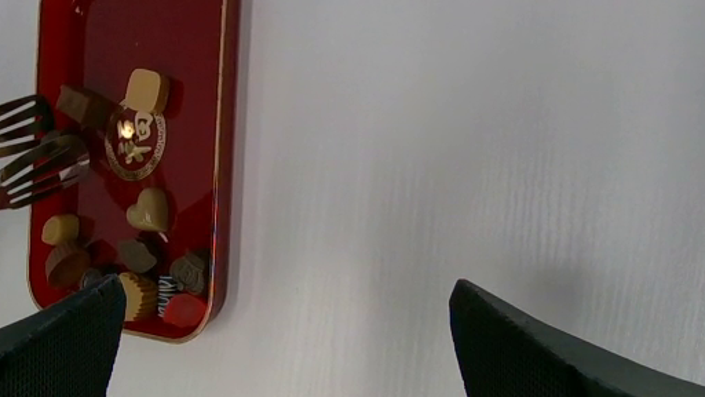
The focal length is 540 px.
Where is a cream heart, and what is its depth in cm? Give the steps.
Location: (148, 215)
Edges: (147, 189), (147, 230)
Span in pixels = 230 - 189 = 41 px
True span: about 2.5 cm
Depth = focal length * true span / span in pixels = 540 * 2.5 / 41 = 32.9 cm
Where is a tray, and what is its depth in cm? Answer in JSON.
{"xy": [148, 2], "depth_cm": 34.4}
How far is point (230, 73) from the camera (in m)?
0.30
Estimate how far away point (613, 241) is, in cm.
20.9
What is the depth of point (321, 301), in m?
0.28
